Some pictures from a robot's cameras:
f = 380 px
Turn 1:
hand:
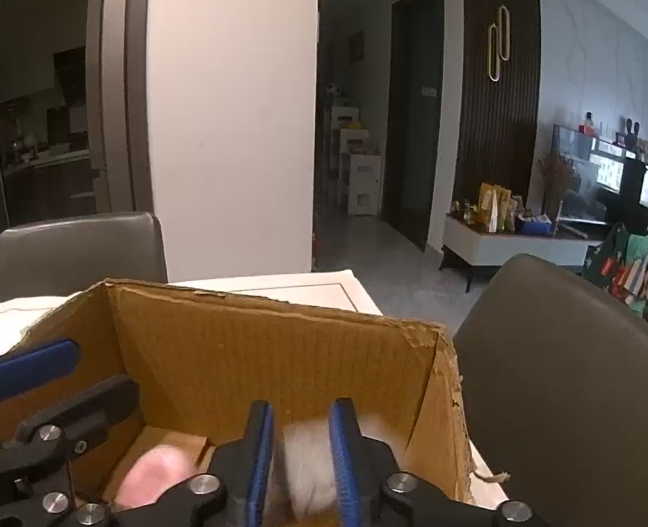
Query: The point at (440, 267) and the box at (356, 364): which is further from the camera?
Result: The point at (440, 267)
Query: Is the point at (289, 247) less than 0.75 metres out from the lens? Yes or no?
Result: No
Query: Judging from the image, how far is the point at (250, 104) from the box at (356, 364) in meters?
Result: 1.21 metres
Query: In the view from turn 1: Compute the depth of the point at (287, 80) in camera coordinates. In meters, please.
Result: 1.22 metres
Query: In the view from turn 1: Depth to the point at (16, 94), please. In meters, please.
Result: 2.43 metres
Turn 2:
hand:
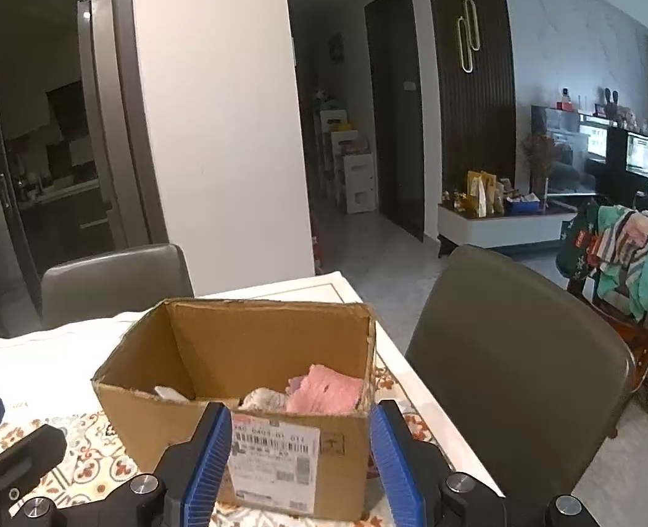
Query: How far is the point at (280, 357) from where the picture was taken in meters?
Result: 0.39 metres
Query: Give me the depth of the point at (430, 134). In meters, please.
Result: 2.54 metres
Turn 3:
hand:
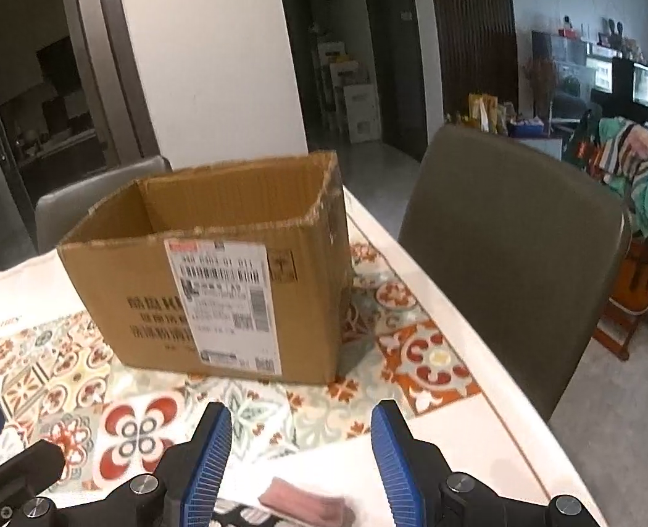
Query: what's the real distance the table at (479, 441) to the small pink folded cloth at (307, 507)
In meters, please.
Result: 0.14 metres
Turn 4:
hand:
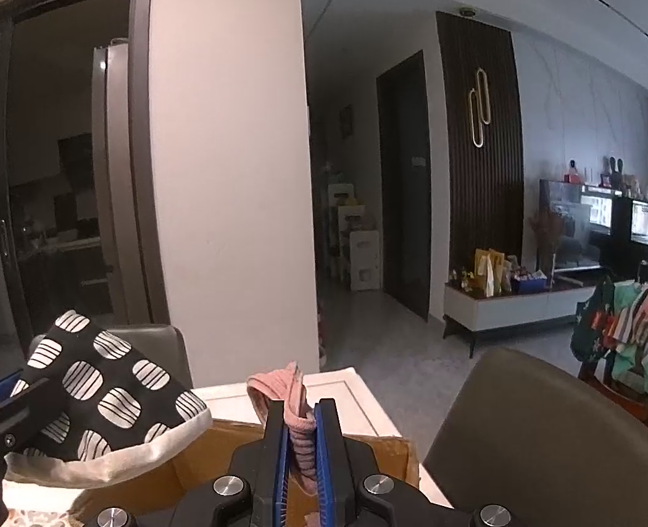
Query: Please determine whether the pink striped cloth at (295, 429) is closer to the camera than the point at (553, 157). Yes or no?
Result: Yes
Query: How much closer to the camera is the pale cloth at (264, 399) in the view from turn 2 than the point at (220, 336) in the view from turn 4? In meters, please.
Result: 1.11 metres
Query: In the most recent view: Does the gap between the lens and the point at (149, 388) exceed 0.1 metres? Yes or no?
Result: Yes
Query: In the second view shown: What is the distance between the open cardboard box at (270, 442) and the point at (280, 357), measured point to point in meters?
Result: 0.15 metres
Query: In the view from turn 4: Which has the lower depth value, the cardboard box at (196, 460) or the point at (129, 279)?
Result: The cardboard box at (196, 460)
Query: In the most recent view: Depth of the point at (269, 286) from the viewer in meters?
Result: 1.46 metres
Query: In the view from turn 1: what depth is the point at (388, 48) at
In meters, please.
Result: 3.05 metres
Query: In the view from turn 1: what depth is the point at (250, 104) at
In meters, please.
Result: 1.23 metres
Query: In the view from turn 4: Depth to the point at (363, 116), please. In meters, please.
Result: 3.65 metres
